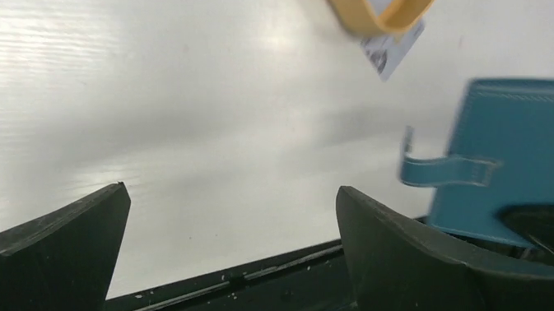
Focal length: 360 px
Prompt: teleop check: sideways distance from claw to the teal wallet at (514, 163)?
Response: right 6.1 inches

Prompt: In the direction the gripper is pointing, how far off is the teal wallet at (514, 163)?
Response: 1.6 inches

